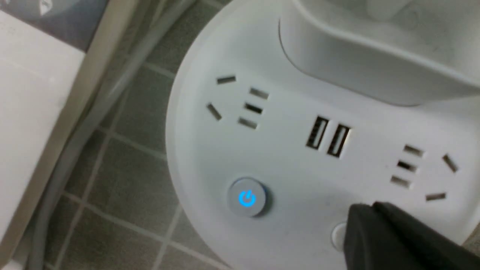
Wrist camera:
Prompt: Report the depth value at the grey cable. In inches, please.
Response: 6.4 inches

